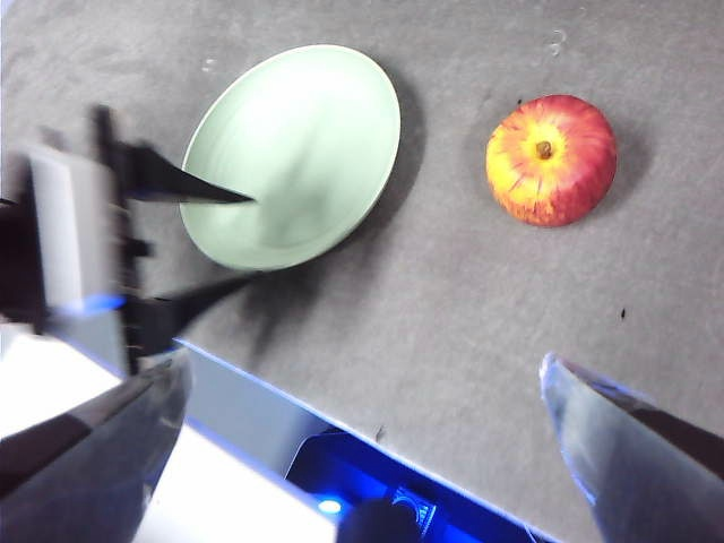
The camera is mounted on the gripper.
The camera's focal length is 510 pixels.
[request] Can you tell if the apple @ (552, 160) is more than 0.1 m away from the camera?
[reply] Yes
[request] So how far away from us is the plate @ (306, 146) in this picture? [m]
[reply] About 0.431 m
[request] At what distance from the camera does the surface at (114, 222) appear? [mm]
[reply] About 263 mm
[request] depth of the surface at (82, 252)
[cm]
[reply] About 23.7 cm
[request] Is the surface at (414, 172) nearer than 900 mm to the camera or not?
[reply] Yes
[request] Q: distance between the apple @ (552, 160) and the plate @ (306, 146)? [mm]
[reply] About 222 mm
